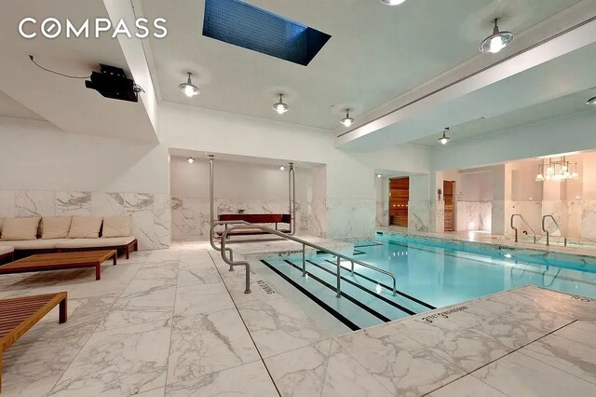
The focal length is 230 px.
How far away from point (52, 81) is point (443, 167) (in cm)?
943

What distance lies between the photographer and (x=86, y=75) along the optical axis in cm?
251

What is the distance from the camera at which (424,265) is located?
515 cm

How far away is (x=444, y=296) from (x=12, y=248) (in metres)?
6.49

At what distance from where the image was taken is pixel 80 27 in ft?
6.08

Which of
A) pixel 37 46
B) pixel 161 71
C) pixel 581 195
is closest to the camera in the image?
pixel 37 46

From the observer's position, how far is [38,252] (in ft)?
12.2

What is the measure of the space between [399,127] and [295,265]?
3.58m

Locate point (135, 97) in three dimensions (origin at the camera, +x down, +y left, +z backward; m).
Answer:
(-1.15, 1.85, -2.64)

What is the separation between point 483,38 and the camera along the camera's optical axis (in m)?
2.90

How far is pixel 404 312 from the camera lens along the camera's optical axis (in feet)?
9.68

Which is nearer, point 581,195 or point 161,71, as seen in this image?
point 161,71

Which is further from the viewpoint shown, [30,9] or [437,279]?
[437,279]

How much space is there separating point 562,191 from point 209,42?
1061 cm

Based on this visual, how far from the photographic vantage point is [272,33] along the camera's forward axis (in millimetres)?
3223

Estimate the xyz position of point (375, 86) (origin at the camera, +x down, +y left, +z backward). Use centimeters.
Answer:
(-199, -138, -412)

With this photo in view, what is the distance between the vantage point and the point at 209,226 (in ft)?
23.9

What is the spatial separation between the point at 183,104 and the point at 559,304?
6478mm

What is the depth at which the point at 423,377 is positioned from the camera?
1289 mm

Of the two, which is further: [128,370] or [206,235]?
[206,235]

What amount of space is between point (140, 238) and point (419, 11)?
586 centimetres

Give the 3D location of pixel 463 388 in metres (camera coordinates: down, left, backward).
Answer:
(1.00, -0.87, -1.22)

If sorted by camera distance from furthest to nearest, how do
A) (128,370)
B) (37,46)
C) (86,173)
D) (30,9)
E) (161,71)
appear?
(86,173)
(161,71)
(37,46)
(30,9)
(128,370)
